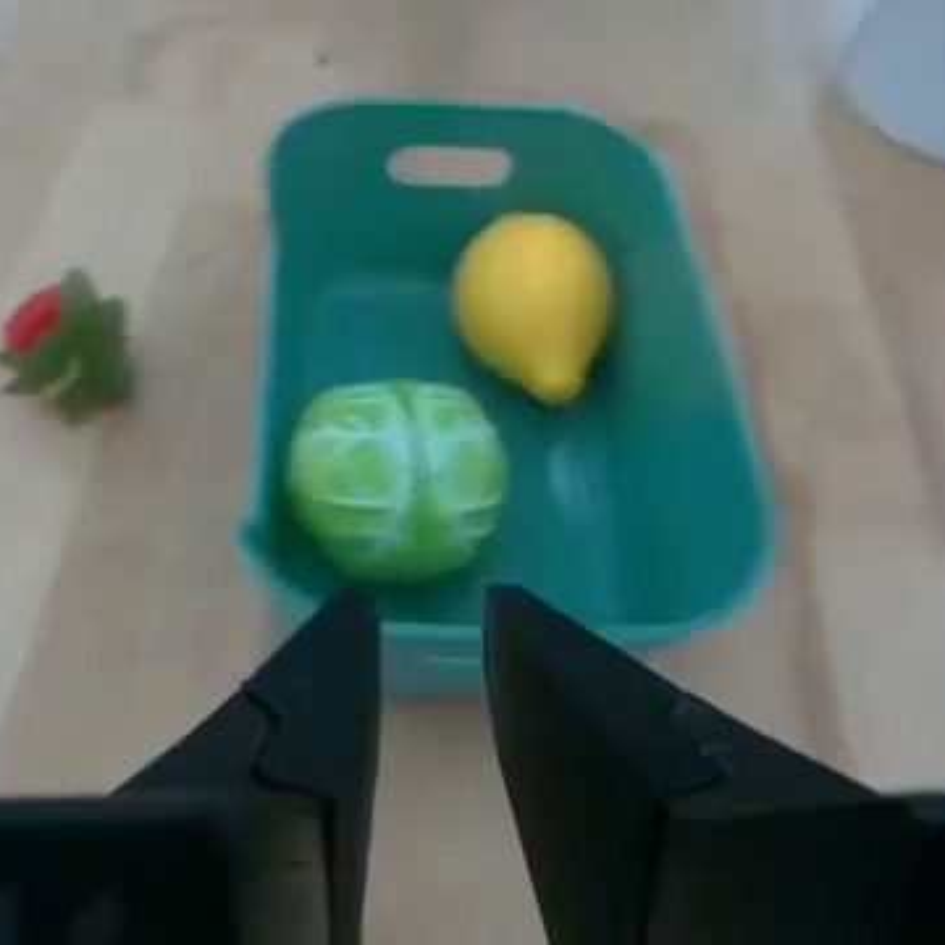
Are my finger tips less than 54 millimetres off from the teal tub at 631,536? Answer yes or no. no
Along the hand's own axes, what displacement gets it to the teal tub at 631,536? right 60 millimetres, down 34 millimetres, forward 108 millimetres
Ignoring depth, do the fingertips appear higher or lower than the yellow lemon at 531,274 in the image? lower
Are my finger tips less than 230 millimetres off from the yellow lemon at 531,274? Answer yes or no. yes
